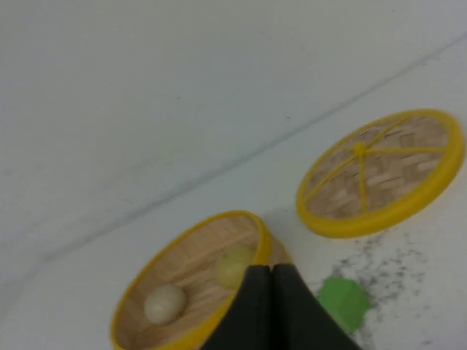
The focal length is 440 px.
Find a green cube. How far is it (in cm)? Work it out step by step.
Position in the image: (341, 297)
Opposite edges: (325, 280), (362, 320)
Apparent size = √((362 − 325)² + (320 − 280)²) = 54 px
Physical size ≈ 4.8 cm
Distance = focal length × physical size / apparent size = 440 × 4.8 / 54 = 39.1 cm
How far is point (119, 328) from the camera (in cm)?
52.5
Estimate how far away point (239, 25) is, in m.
0.735
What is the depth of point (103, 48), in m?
0.770
